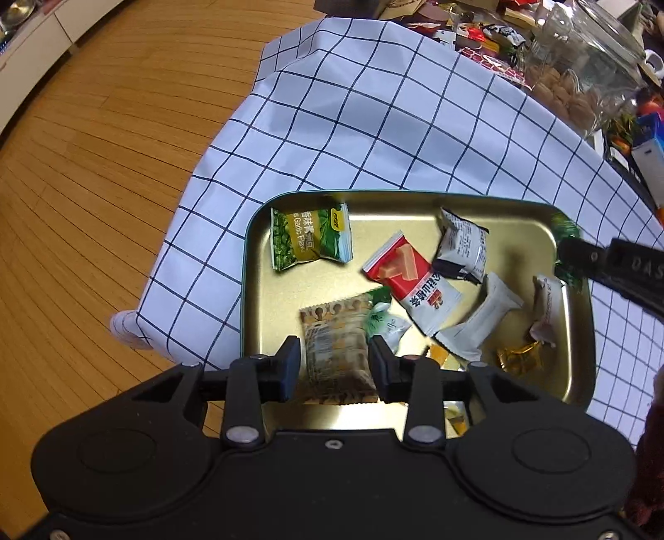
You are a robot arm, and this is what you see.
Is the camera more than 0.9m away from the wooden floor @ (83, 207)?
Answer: No.
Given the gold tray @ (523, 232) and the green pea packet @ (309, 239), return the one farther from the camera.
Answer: The gold tray.
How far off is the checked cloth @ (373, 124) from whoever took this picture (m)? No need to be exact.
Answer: 0.27m.
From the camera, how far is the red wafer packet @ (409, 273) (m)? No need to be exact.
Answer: 0.24m.
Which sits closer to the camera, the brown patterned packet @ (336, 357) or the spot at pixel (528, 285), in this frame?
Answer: The brown patterned packet @ (336, 357).
